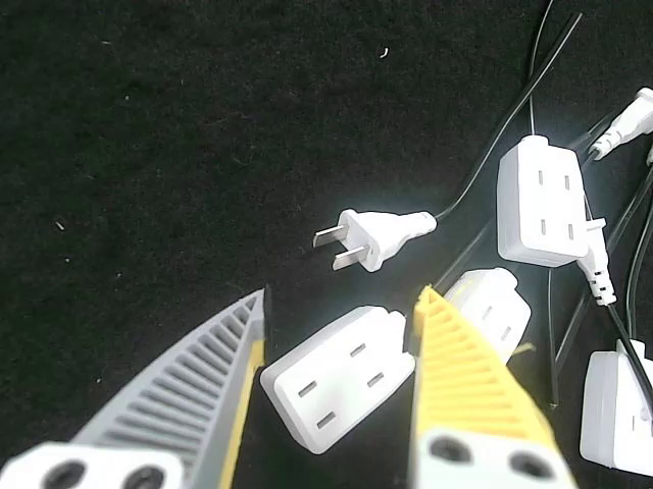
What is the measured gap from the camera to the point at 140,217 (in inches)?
5.88

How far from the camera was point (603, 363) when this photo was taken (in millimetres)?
202

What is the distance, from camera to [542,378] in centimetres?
19.7

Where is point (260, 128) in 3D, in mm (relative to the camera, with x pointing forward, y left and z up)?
(165, 19, 39)

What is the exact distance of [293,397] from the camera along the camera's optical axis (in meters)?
0.140

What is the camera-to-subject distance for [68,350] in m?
0.140

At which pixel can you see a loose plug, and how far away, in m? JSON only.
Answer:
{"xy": [372, 232], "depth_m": 0.159}

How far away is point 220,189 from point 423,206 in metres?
0.079

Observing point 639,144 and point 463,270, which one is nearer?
point 463,270

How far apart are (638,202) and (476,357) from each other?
16.5 cm

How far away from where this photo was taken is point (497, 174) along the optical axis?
7.68 inches

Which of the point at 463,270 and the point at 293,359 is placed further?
the point at 463,270

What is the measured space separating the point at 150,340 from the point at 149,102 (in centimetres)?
7.7

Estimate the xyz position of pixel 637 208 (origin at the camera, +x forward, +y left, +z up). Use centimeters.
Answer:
(21.9, -15.2, 1.4)

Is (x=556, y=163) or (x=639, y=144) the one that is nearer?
(x=556, y=163)

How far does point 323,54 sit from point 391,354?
112mm

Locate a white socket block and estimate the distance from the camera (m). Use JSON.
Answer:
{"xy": [337, 382], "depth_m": 0.146}

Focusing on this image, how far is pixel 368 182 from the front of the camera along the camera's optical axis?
0.579 feet

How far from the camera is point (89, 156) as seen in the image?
5.75 inches
